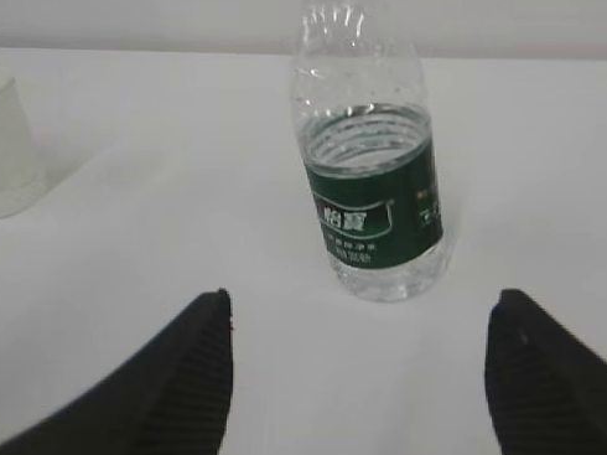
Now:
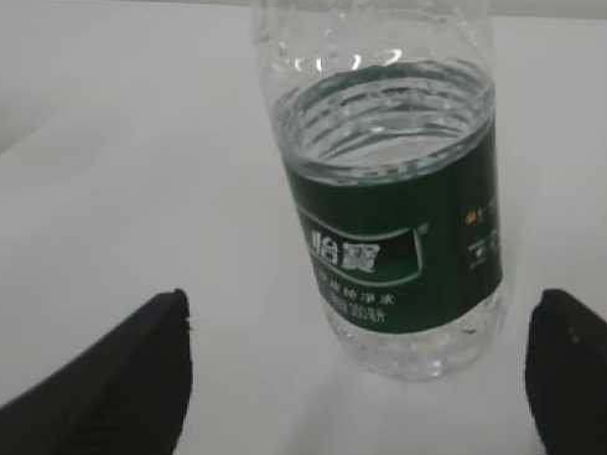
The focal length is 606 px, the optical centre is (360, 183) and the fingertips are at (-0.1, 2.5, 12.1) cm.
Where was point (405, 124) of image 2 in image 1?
[379, 142]
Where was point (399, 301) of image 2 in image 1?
[379, 248]
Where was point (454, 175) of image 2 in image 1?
[408, 170]
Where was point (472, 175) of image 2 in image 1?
[419, 169]
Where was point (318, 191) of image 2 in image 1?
[328, 182]
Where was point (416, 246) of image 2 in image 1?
[388, 212]
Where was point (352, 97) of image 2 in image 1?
[345, 127]
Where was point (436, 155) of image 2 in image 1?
[397, 159]
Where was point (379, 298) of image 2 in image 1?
[367, 246]
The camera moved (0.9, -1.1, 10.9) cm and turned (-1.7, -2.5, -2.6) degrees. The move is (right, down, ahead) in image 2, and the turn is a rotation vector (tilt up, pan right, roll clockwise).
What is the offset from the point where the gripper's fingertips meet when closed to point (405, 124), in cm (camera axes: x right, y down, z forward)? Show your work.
In image 1: (379, 142)
Lens distortion: small
Without the rotation = (379, 142) rotated by (1.7, 2.5, 2.6) degrees = (408, 125)
Disparity in x = 408 − 405 = 3 px, too small to triangulate
Estimated depth ≈ 15.0 cm
Right of the camera = (x − centre x) × depth / focal length = (405 − 360) × 15.0 / 606 = 1.1 cm
Down from the camera = (y − centre y) × depth / focal length = (124 − 183) × 15.0 / 606 = -1.5 cm
Offset = (right, down, depth) − fingertips = (1.1, -1.5, 15.0) − (-0.1, 2.5, 12.1) = (1.2, -4.0, 2.9) cm
Would the fingertips close on that exact spot? no
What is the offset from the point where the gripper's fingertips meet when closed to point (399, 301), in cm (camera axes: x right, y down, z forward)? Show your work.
In image 1: (379, 248)
Lens distortion: small
Without the rotation = (379, 248) rotated by (1.7, 2.5, 2.6) degrees = (403, 231)
Disparity in y = 231 − 301 = -70 px
Pixels from centre = 231 − 183 = 48 px
Depth = (focal length × move down − pixels from centre × move ahead) / disparity = (606 × (-1.1) − 48 × 10.9) / (-70) = (-666.6 − 523.2) / (-70) = -1189.8 / (-70) = 17.0 cm
Right of the camera = (x − centre x) × depth / focal length = (399 − 360) × 17.0 / 606 = 1.1 cm
Down from the camera = (y − centre y) × depth / focal length = (301 − 183) × 17.0 / 606 = 3.3 cm
Offset = (right, down, depth) − fingertips = (1.1, 3.3, 17.0) − (-0.1, 2.5, 12.1) = (1.2, 0.8, 4.9) cm
Would the fingertips close on that exact spot? no
